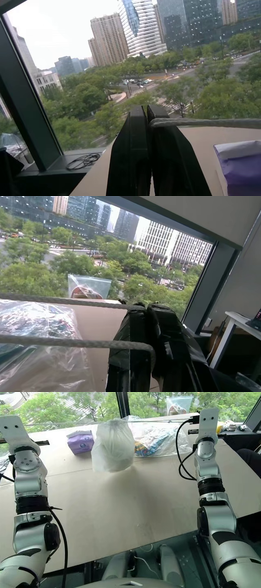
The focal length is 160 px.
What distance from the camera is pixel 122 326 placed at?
73 millimetres

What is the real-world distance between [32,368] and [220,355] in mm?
1112

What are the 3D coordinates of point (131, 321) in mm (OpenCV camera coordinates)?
(0, 12, 70)

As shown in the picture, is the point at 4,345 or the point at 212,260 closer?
the point at 4,345

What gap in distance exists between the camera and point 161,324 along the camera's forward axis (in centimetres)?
6.6

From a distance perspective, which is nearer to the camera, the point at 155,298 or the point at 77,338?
the point at 77,338

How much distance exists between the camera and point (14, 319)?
0.274 meters

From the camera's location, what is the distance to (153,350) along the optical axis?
0.199 ft

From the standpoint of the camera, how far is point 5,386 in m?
0.186

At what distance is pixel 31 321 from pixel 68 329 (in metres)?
0.064

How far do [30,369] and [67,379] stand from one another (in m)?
0.049

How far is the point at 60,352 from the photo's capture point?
0.810ft

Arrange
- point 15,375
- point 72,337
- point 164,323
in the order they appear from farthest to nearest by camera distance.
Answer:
point 72,337 > point 15,375 > point 164,323

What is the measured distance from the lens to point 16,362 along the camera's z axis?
0.210m

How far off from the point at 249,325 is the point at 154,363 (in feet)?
3.419

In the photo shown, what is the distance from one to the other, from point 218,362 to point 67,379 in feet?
3.555

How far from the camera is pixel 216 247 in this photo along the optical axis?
1.017 metres

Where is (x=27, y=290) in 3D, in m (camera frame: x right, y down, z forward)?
(-0.498, -0.017, 0.777)

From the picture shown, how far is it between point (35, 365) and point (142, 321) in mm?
216

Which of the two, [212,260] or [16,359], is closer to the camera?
[16,359]

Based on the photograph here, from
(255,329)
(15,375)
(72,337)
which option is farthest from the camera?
(255,329)

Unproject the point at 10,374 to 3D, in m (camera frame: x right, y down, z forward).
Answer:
(-0.148, 0.099, 0.196)

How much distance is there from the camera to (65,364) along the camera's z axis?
0.237m
